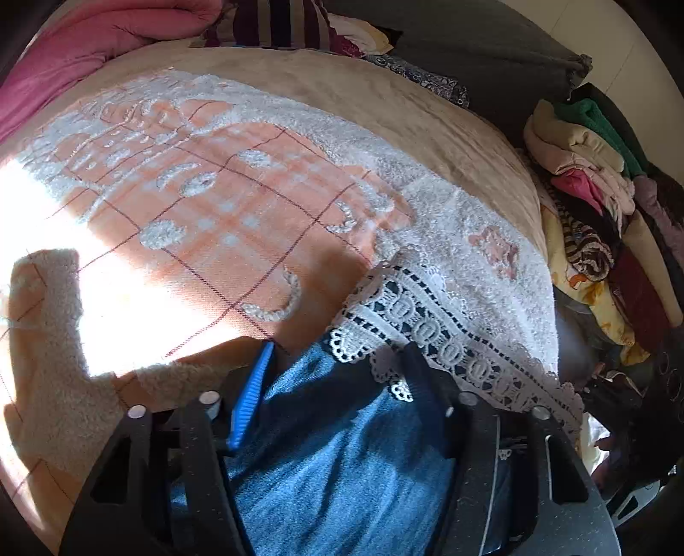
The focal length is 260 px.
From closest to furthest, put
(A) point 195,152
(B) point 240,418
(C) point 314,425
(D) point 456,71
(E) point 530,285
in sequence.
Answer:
1. (B) point 240,418
2. (C) point 314,425
3. (A) point 195,152
4. (E) point 530,285
5. (D) point 456,71

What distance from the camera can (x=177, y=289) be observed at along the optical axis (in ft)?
0.367

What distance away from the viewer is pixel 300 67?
380mm

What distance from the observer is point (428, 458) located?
92 millimetres

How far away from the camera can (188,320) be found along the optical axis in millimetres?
107

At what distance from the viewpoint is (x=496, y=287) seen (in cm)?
18.3

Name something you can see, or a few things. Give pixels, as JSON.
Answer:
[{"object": "striped pillow", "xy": [278, 21]}, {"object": "white lace hem", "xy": [432, 329]}]

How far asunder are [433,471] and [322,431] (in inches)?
2.18

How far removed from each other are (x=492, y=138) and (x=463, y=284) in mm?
610

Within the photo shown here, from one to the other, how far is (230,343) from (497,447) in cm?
10.9

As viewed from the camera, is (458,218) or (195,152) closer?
(195,152)

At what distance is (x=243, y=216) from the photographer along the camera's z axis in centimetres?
14.5

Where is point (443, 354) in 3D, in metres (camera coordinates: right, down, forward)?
(0.047, 0.033, 0.112)

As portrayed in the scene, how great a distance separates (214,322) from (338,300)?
63mm

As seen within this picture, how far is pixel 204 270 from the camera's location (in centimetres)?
12.2

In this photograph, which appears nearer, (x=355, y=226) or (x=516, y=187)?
(x=355, y=226)

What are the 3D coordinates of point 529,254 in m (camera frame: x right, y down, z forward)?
(0.200, -0.030, 0.226)

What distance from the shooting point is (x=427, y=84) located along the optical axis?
0.650 metres
